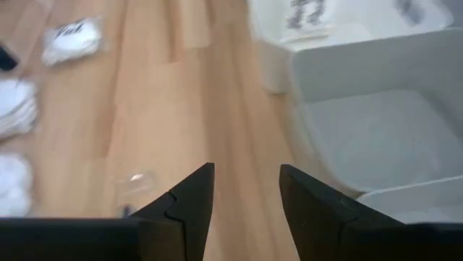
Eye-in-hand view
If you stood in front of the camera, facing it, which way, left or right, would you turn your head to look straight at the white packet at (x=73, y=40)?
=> right
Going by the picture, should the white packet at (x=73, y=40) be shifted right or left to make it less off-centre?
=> right
